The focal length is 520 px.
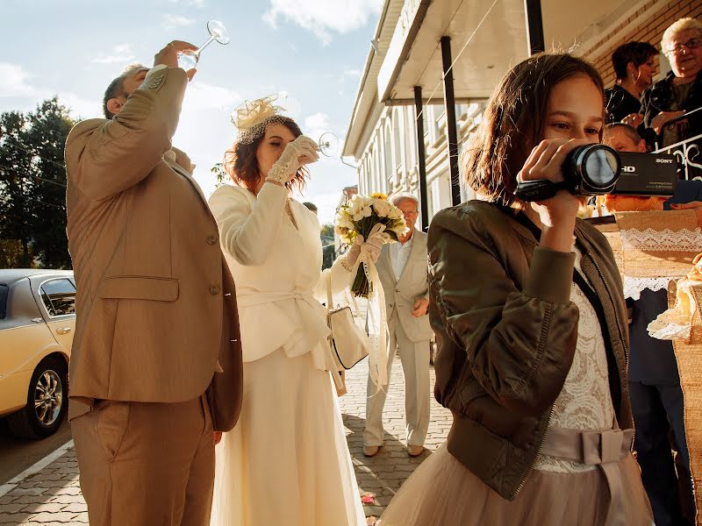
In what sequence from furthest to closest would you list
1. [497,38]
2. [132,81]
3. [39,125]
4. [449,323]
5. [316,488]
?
[39,125]
[497,38]
[316,488]
[132,81]
[449,323]

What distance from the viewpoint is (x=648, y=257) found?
2.48 metres

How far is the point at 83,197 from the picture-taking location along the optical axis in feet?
5.76

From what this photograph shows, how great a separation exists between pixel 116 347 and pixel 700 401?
2.39 meters

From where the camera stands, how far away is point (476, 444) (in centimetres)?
120

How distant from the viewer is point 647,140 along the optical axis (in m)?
4.48

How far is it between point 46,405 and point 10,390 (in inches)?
29.6

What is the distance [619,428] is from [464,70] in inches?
342

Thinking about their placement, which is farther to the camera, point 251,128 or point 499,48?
point 499,48

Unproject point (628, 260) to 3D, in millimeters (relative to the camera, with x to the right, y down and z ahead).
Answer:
(1328, -10, 2504)

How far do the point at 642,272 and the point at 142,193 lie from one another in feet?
7.39

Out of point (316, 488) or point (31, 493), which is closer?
point (316, 488)

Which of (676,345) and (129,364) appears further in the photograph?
(676,345)

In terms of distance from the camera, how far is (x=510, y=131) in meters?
1.27

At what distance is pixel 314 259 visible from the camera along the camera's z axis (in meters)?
2.73

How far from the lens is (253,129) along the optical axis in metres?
2.80

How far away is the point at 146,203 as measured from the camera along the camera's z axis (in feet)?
5.84

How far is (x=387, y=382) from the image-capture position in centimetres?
457

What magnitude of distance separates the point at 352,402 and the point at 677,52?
5.19 metres

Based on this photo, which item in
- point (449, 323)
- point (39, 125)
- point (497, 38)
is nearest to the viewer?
point (449, 323)

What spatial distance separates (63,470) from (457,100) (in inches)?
372

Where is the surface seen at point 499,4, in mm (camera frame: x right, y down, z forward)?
(1821, -3164, 6410)

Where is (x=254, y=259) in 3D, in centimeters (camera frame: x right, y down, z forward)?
(-43, -1, 235)
